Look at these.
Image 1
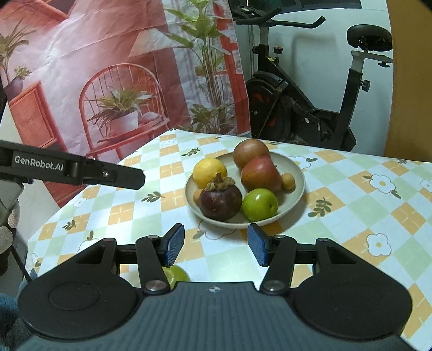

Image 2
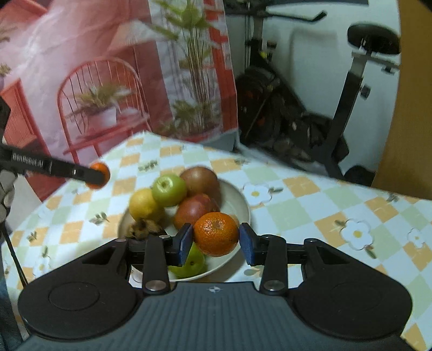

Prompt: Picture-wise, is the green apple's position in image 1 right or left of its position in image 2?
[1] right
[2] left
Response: 1

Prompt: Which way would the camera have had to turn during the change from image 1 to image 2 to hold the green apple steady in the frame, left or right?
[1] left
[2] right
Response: 1

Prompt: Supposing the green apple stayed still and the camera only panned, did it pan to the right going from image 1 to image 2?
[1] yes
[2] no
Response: 1

